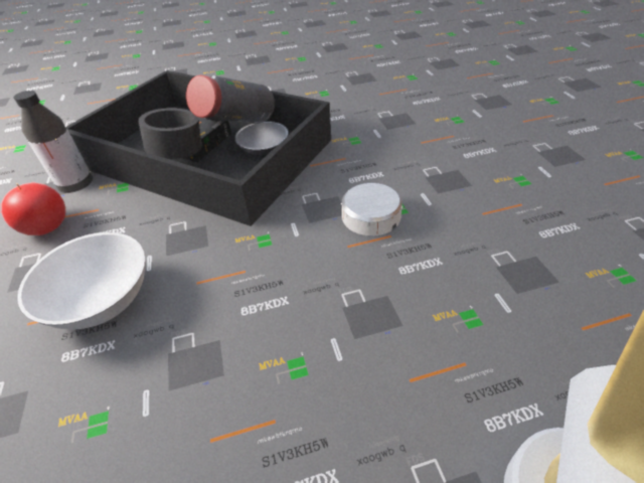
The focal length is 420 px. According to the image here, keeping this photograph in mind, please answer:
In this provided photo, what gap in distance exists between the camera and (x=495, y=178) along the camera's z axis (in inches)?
26.36

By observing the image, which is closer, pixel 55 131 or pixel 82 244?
pixel 82 244

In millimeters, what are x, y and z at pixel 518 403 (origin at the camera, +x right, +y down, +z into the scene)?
(193, 159, 414)

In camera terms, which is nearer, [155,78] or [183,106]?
[155,78]

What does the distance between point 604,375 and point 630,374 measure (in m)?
0.092

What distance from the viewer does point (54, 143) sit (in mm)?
649

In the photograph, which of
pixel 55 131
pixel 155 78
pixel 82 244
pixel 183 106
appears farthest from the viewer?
pixel 183 106

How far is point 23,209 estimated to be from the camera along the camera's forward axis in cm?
58.3

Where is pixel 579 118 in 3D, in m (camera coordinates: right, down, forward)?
(0.480, -0.230, 0.785)

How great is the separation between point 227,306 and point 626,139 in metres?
0.722

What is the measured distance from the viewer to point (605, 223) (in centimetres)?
58.3

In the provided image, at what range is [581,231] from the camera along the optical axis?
0.575 metres

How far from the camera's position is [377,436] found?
1.308ft

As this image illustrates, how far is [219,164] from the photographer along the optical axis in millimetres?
737

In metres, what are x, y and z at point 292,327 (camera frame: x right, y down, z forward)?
(-0.035, 0.100, 0.491)

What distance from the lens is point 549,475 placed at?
1.063ft

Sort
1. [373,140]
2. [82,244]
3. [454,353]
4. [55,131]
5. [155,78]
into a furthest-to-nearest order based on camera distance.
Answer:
1. [155,78]
2. [373,140]
3. [55,131]
4. [82,244]
5. [454,353]

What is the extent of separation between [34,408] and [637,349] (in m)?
0.523

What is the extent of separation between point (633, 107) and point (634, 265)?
1.458 ft

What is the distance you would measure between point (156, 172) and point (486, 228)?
0.497 meters

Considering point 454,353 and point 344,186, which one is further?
point 344,186

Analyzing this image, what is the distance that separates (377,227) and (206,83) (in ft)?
1.110

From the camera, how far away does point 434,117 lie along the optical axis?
0.818 meters
